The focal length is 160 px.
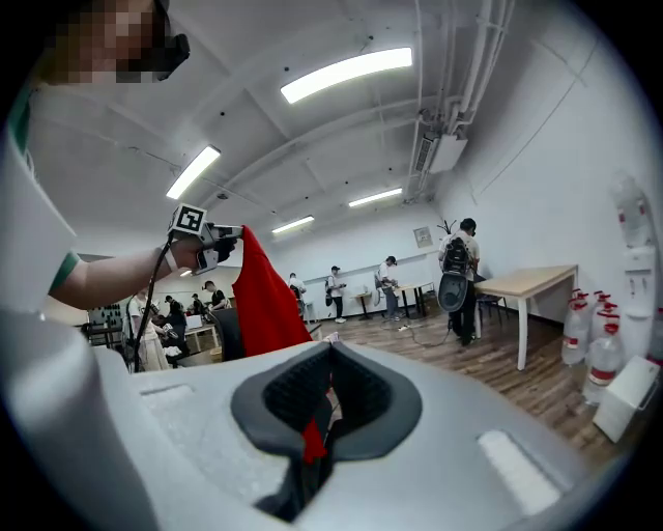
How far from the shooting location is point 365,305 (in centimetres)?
464.0

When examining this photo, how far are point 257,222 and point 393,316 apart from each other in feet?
15.768

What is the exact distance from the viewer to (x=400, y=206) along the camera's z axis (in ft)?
14.808

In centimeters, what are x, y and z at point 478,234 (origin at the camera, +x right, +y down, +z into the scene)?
(294.0, -56.6, 247.0)

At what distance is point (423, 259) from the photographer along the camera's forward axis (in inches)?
168.42

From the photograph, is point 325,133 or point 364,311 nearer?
point 325,133

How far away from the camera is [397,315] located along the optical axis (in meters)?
3.586

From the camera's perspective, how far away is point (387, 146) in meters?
2.610

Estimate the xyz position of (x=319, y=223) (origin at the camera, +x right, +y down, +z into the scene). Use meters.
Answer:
(-0.432, -1.301, 5.072)

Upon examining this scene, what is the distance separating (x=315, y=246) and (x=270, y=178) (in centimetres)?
269.3

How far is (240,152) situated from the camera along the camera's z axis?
2.208m

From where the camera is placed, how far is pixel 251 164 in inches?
99.95

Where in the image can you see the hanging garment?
(264, 302)

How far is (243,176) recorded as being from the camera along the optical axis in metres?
2.669

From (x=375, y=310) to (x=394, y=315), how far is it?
97.6 cm

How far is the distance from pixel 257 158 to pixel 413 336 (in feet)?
14.117

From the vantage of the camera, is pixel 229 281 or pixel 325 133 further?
pixel 229 281

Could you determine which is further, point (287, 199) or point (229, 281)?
point (229, 281)
